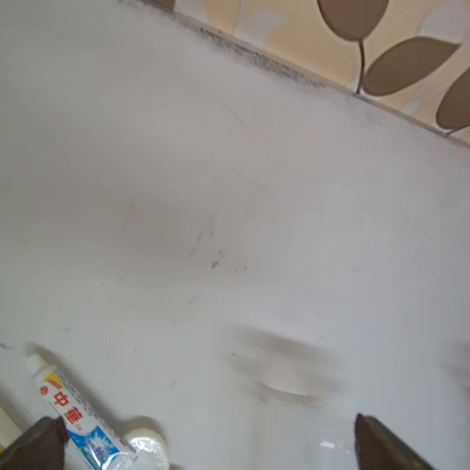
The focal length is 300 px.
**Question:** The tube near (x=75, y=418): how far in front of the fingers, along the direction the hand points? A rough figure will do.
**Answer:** roughly 8 cm

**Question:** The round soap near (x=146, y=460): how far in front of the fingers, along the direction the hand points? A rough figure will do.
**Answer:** roughly 8 cm

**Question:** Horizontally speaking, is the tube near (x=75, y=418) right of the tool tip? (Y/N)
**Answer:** N

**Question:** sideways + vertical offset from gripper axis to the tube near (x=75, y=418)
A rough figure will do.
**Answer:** 10 cm left, 10 cm down

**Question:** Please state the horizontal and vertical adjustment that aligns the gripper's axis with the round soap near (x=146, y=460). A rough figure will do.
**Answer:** 5 cm left, 14 cm down

